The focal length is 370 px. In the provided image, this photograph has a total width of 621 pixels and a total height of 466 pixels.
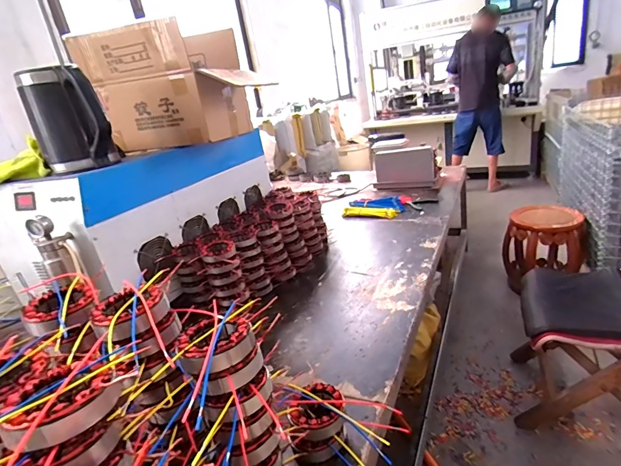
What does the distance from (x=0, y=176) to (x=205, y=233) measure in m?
0.461

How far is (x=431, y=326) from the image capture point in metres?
1.345

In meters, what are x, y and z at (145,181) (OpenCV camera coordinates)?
(-0.410, -0.128, 0.984)

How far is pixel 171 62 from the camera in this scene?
0.985 metres

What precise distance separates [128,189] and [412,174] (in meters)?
1.222

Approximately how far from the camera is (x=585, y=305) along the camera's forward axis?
100.7 cm

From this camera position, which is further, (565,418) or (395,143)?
(395,143)

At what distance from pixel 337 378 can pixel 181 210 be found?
2.128 ft

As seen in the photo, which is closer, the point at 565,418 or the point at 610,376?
the point at 610,376

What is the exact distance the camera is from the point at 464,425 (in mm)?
1142

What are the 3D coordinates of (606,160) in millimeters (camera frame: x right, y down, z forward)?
(1090, -265, 1263)

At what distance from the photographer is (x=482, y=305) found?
1.630 metres

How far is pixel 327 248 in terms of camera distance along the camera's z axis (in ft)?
4.374

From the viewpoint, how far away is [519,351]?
4.315ft

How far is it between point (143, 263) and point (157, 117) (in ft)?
1.316

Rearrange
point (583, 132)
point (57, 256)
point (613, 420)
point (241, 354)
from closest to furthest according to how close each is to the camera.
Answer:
point (241, 354) → point (57, 256) → point (613, 420) → point (583, 132)

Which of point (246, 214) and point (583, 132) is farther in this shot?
point (583, 132)

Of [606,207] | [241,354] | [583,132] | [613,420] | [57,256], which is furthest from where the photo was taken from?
[583,132]

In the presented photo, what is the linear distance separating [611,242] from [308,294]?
119.3 centimetres

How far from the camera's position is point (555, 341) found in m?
0.925

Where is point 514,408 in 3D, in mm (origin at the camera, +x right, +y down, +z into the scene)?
(663, 570, 1144)

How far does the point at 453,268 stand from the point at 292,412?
1.536 metres

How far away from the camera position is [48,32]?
2007mm
